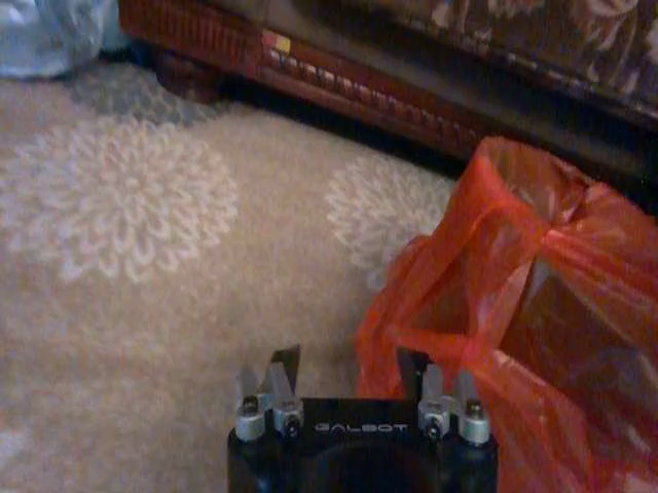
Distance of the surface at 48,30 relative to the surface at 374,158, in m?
roughly 0.67 metres

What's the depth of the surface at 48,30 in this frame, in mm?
Its depth is about 586 millimetres.

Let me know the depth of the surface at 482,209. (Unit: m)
Depth: 0.26 metres.

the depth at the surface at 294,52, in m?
Roughly 0.69 metres from the viewpoint.

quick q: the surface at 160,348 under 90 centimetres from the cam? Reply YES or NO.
YES

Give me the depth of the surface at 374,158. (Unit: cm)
85 centimetres or so.

